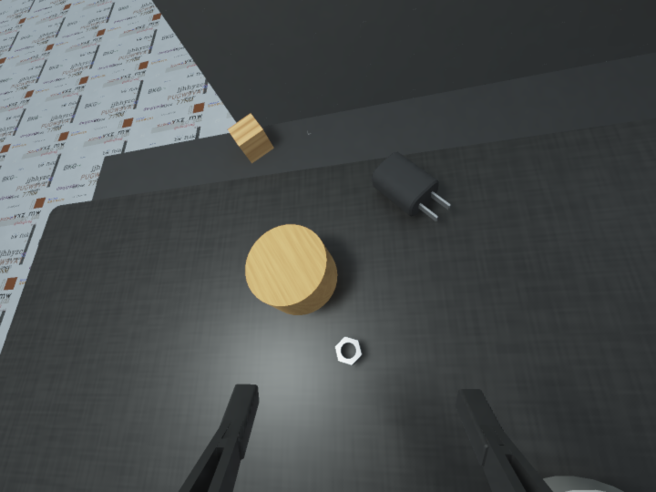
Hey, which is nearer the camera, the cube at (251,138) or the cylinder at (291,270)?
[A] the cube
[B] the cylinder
B
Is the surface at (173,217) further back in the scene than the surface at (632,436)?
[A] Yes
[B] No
A
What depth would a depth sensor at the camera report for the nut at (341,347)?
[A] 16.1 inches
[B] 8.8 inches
B
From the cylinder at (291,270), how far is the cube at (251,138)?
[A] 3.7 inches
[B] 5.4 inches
B
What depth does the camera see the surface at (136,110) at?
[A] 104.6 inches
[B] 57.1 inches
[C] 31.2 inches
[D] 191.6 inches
B
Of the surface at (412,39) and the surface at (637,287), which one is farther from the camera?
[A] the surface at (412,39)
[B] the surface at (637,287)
A
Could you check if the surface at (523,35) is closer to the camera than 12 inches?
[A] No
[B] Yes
A
